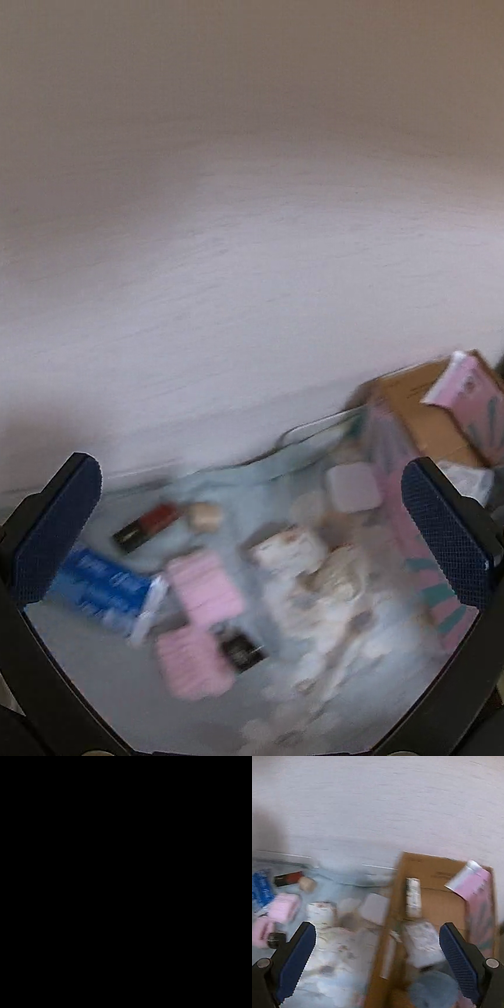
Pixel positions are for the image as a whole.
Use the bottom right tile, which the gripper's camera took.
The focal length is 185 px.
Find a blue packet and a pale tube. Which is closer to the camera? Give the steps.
Blue packet: pixel (259, 892), depth ≈ 38.3 cm
Pale tube: pixel (413, 896), depth ≈ 32.7 cm
Comparison: 32.7 < 38.3
Closer: pale tube
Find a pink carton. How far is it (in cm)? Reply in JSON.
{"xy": [470, 878], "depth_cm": 32.5}
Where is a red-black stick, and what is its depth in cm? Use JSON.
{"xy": [288, 878], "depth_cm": 40.4}
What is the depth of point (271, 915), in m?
0.334
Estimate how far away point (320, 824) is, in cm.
34.5
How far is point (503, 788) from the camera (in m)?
0.223
